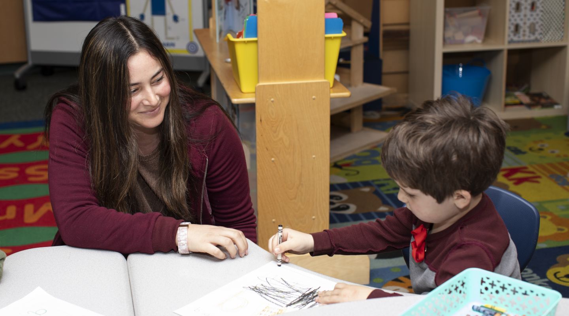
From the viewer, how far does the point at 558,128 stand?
3676mm

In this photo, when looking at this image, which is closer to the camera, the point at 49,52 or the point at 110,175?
the point at 110,175

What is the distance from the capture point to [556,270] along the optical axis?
2.08 m

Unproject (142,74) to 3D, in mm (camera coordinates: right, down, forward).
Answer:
(-318, -187, 1306)

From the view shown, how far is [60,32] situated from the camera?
485 cm

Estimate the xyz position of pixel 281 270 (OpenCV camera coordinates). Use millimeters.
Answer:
(-5, 215, 1115)

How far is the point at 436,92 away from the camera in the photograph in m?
3.84

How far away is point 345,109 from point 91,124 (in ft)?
6.80

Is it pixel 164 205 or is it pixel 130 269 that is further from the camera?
pixel 164 205

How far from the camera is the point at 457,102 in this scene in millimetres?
1006

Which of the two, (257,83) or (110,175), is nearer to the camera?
(110,175)

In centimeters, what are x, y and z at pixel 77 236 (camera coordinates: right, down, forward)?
(-42, 16, 119)

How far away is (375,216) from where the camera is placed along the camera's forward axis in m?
2.59

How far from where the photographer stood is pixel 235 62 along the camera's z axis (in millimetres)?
1907

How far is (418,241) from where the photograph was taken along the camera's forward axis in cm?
109

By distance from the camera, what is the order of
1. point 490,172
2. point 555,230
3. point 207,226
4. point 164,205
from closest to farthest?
point 490,172, point 207,226, point 164,205, point 555,230

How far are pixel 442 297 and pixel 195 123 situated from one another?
817 mm

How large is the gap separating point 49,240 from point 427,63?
8.72ft

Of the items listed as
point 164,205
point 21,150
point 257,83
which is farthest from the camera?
point 21,150

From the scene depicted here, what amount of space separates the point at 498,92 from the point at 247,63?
2.60 metres

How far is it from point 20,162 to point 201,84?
1.67 meters

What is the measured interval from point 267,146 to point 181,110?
19.7 inches

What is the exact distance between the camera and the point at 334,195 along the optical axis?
285 centimetres
